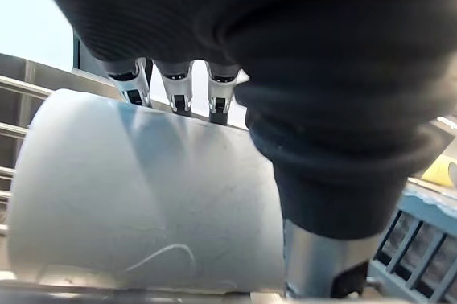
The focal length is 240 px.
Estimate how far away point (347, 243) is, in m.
0.064
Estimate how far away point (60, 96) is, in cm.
10.0
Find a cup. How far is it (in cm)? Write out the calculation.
Location: (132, 195)
Edge pixels: (141, 288), (157, 110)
Span in the image = sqrt((157 - 141)**2 + (288 - 110)**2) = 179 px
True span ~ 7.2 cm
Distance from the camera = focal length * true span / span in the image = 240 * 7.2 / 179 = 9.7 cm
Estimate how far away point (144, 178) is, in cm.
9.8
